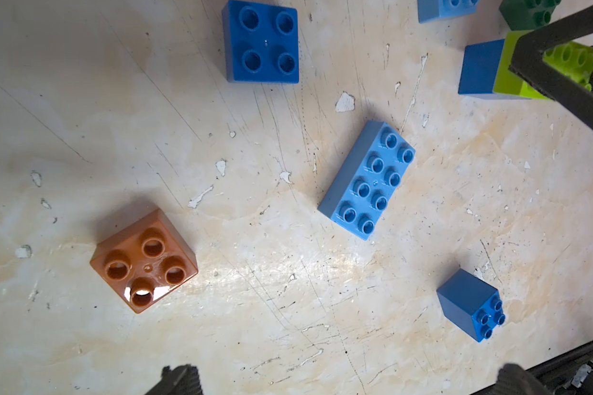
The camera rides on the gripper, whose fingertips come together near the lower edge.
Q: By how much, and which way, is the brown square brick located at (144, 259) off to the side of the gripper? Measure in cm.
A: 8.9 cm left
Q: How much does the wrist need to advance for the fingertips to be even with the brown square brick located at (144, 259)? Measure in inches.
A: approx. 2.2 in
